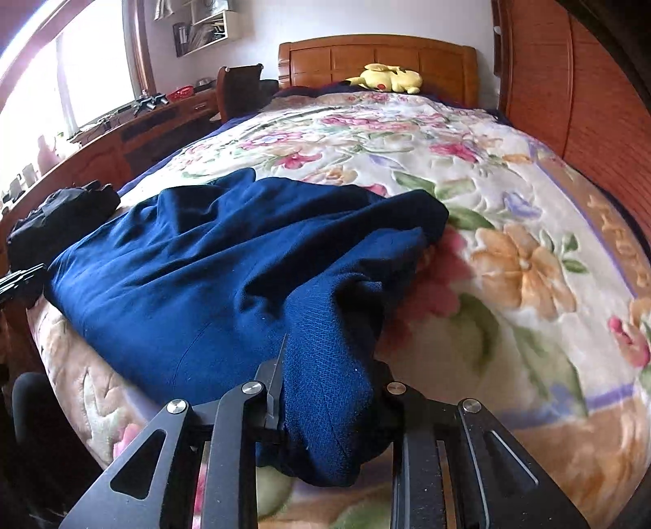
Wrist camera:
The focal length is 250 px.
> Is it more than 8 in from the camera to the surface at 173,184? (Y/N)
Y.
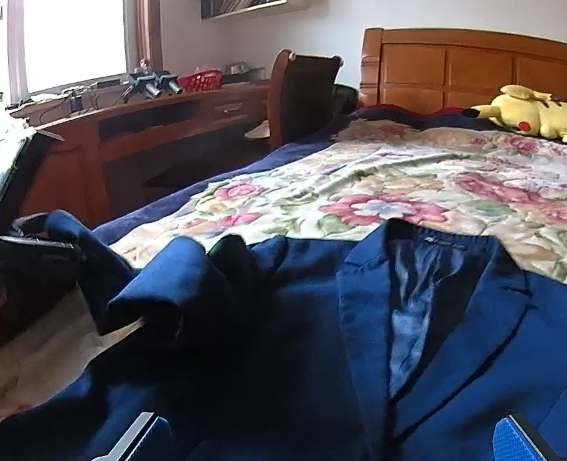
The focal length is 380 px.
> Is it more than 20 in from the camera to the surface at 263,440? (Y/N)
N.
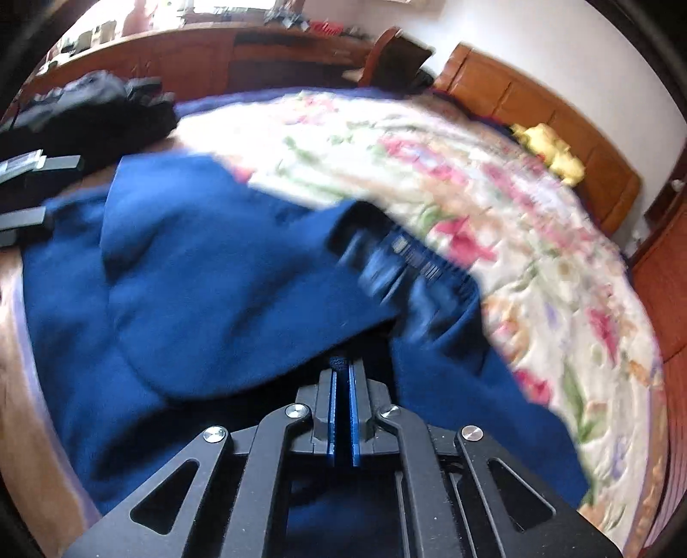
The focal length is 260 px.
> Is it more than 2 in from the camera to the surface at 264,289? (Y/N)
Y.
